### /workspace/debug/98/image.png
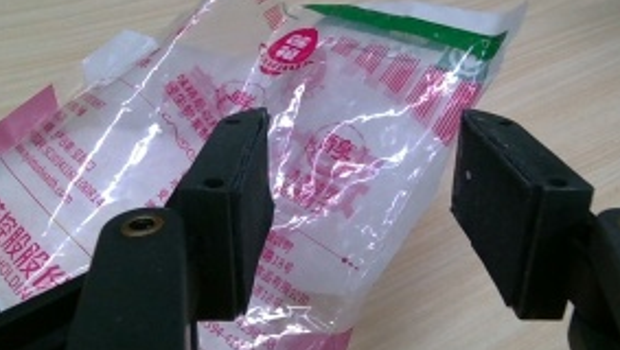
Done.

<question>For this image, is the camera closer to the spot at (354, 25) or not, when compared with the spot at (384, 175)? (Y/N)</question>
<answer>N</answer>
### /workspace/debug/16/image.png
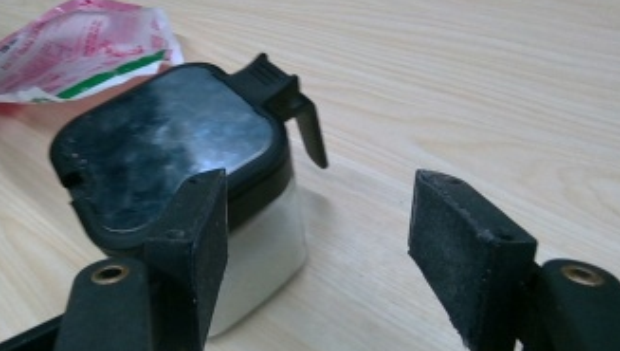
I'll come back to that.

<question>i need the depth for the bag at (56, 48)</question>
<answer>around 305 mm</answer>
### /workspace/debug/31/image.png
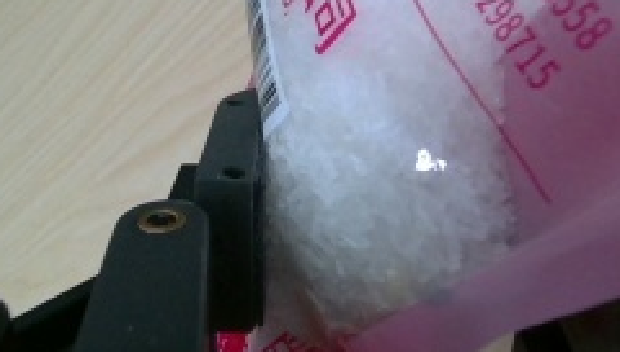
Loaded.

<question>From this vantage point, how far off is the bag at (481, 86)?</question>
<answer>around 66 mm</answer>
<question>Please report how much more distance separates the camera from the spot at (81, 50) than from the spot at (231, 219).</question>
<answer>around 200 mm</answer>
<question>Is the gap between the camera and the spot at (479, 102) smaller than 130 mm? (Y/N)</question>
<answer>Y</answer>
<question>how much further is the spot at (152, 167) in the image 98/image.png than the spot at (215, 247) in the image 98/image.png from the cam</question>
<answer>around 71 mm</answer>
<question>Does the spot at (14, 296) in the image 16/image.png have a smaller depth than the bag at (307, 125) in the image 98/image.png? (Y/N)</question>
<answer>N</answer>
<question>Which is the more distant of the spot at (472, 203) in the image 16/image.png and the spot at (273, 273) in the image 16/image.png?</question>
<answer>the spot at (273, 273) in the image 16/image.png</answer>
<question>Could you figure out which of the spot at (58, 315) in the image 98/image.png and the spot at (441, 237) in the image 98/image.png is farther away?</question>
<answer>the spot at (441, 237) in the image 98/image.png</answer>
